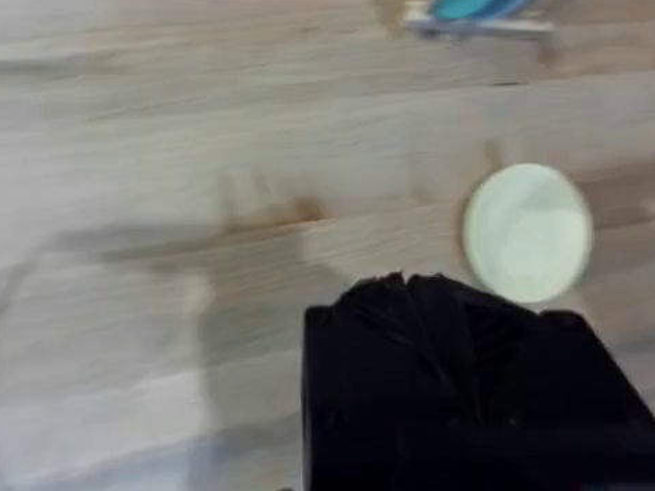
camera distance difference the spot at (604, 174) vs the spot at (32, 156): 0.131m
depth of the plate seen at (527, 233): 0.434m
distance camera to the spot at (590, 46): 0.462m
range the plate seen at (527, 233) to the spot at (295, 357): 0.221m
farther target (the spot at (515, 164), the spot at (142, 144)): the spot at (515, 164)
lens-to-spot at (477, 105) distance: 0.428m
